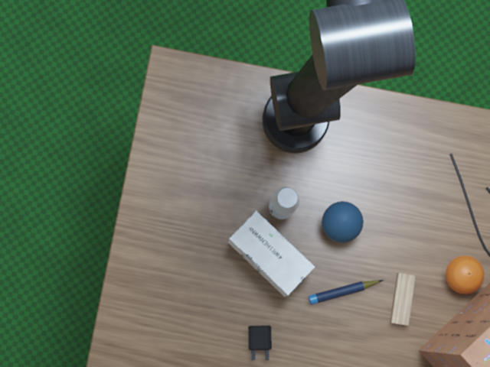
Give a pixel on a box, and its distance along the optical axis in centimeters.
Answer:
(270, 254), 172.5 centimeters

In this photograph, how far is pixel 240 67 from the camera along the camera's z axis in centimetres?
184.3

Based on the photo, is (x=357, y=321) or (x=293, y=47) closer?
(x=357, y=321)

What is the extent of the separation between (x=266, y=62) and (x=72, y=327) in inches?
29.86

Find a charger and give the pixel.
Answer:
(259, 340)

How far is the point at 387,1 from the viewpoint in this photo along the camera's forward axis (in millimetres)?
1105

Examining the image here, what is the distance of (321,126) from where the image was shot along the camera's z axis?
179.9cm

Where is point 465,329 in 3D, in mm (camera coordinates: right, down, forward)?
(322, 213, 1625)

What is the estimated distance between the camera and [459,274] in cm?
175.7

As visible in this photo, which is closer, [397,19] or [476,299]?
[397,19]

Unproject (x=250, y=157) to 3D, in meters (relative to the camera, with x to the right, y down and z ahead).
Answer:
(0.009, -0.043, 1.824)

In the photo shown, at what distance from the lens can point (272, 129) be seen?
179.5 centimetres

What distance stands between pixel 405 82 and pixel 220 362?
1.067m

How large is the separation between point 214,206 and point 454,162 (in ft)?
1.314

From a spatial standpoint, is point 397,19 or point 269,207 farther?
point 269,207

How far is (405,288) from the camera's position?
1787mm

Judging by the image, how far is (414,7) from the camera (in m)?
2.637

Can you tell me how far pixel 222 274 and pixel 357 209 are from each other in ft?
0.790

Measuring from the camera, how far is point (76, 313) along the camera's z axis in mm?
2516
